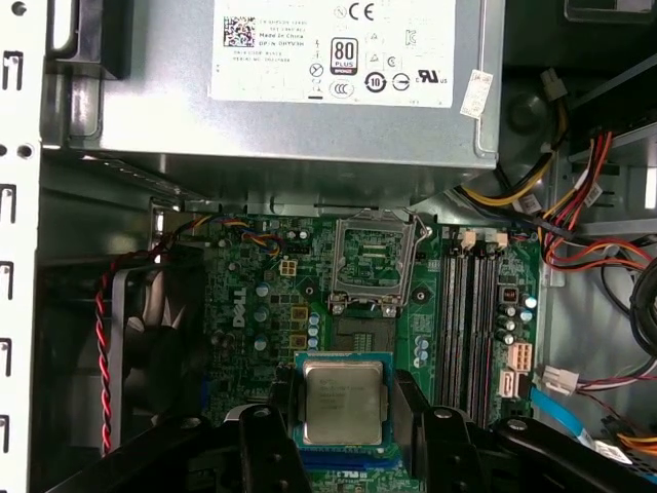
Operator: how far away is the square socket seen at column 375, row 257 from the cpu seen at column 344, row 406
Report lengths in mm. Use a full sentence.
Robot: Measured point to point, the cpu seen at column 344, row 406 and the square socket seen at column 375, row 257 are 134 mm apart.
Operator: In this picture, how far from the camera is the square socket seen at column 375, row 257, in mm? Use a full sentence.
Robot: Relative to the camera, the square socket seen at column 375, row 257 sits at a depth of 274 mm.
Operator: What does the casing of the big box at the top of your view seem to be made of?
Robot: Bare metal
Operator: Which is closer to the camera if you compare the green motherboard seen at column 246, row 308 and the cpu seen at column 344, row 406? Use a full sentence.
Robot: Between the green motherboard seen at column 246, row 308 and the cpu seen at column 344, row 406, the one more in the foreground is the cpu.
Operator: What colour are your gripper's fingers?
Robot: Black
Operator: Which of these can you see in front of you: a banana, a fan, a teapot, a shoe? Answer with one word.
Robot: Fan
Operator: what is distance of the grey power-supply box seen at column 287, row 123 to the camera
Report lengths in mm. Use a full sentence.
Robot: The grey power-supply box seen at column 287, row 123 appears at a camera distance of 131 mm.
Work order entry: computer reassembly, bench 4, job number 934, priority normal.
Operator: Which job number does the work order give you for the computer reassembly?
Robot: The job number is 934.
